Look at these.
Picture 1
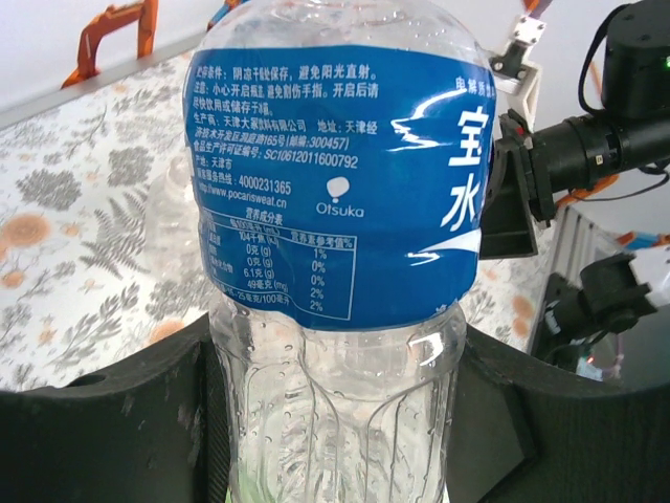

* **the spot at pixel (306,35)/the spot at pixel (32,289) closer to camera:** spot at pixel (306,35)
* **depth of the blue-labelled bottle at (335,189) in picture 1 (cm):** 6.6
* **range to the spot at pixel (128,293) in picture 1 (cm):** 43.1
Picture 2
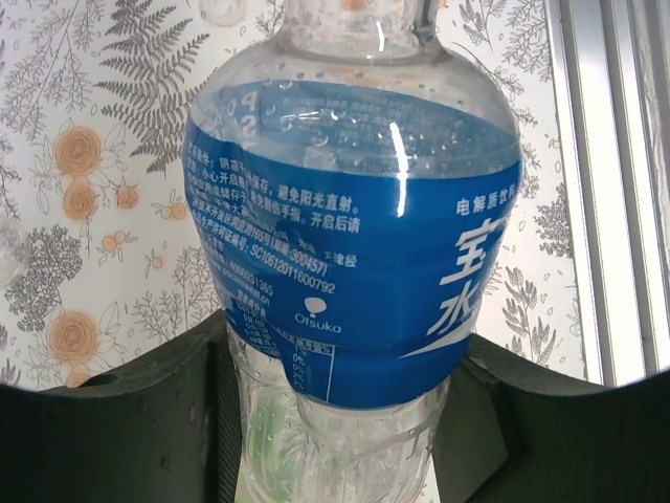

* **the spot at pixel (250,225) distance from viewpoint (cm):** 6.2
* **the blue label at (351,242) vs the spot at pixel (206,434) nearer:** blue label at (351,242)
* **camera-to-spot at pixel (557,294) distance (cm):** 29.2
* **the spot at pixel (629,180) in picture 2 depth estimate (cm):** 29.4
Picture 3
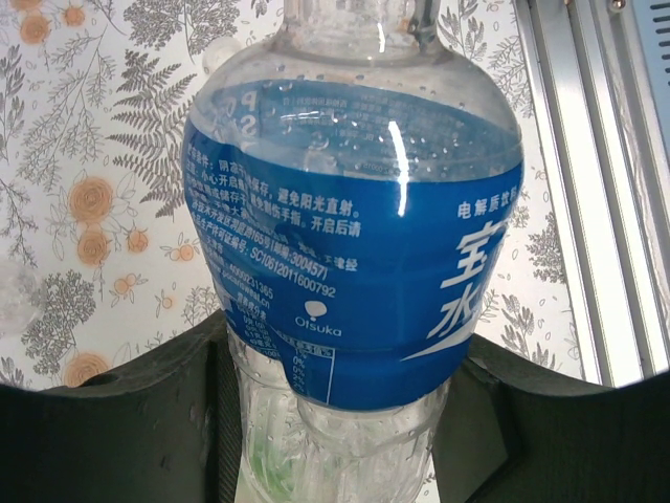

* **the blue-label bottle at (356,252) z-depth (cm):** 5.7
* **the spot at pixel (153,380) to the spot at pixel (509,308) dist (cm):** 28.4
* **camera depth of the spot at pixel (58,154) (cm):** 35.4
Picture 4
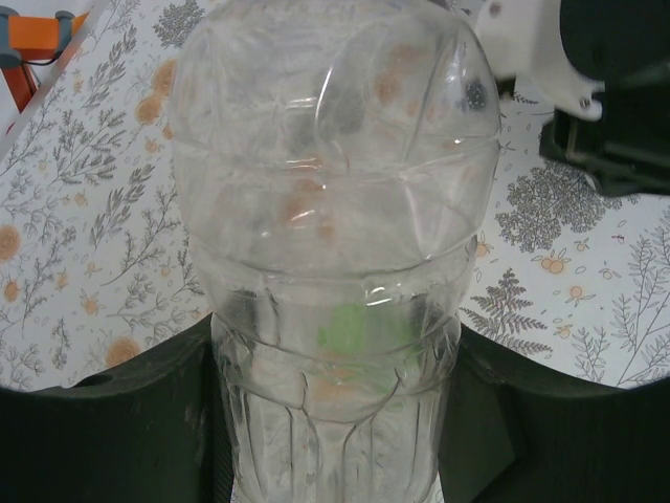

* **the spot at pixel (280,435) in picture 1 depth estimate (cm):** 10.3
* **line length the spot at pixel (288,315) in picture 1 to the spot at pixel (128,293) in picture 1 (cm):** 41.0
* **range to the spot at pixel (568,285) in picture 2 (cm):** 29.2
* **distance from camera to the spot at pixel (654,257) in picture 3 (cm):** 30.0
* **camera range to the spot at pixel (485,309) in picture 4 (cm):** 33.7
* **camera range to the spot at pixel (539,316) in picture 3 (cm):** 30.2
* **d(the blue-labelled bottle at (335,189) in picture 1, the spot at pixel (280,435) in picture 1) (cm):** 6.9
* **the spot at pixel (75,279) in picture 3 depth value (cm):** 33.8
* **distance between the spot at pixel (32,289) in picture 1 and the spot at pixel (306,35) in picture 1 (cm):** 45.0
